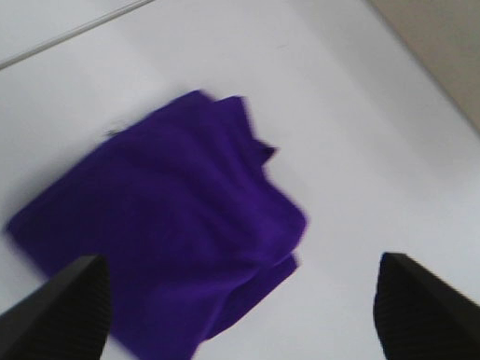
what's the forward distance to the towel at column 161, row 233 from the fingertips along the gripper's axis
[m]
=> 0.16 m
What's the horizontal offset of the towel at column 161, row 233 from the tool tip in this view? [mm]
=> left by 50 mm
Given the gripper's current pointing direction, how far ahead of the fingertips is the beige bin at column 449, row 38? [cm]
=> 35 cm
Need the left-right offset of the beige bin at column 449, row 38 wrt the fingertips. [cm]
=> right by 20 cm
